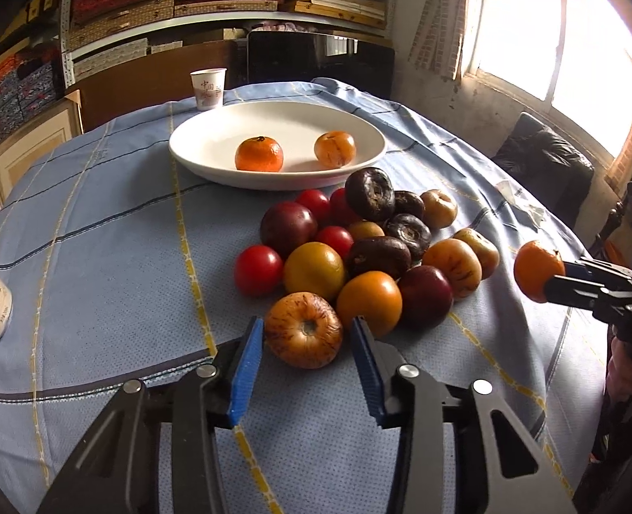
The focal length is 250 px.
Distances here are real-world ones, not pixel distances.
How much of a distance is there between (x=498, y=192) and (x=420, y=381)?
35.9 cm

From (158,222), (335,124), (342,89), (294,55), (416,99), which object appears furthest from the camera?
(416,99)

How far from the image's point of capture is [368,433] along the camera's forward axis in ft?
0.343

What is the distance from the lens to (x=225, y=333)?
0.137 m

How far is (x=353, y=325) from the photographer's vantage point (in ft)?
0.370

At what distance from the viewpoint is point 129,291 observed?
14.3 cm

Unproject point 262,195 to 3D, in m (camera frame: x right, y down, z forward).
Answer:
(-0.049, -0.057, 0.226)

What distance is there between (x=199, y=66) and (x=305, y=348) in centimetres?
133.6

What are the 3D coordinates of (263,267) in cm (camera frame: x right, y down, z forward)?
(-3.0, 0.6, 14.3)

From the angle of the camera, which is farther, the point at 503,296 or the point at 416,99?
the point at 416,99

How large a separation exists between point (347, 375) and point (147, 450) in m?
0.106

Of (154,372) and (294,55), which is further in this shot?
(294,55)

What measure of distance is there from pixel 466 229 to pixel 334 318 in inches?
5.54

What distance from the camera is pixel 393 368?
82mm

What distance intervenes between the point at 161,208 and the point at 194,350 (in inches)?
5.67

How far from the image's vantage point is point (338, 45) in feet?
3.418

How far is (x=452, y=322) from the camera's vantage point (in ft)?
0.512

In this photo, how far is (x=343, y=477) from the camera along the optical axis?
0.087 metres

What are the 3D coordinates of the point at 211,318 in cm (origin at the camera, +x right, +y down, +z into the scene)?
(-6.4, 3.7, 14.2)

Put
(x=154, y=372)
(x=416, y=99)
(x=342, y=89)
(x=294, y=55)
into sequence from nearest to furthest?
(x=154, y=372), (x=342, y=89), (x=294, y=55), (x=416, y=99)

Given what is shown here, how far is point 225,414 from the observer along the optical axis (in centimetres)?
6.0

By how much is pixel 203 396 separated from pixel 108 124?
0.624m

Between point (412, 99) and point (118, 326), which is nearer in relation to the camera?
point (118, 326)
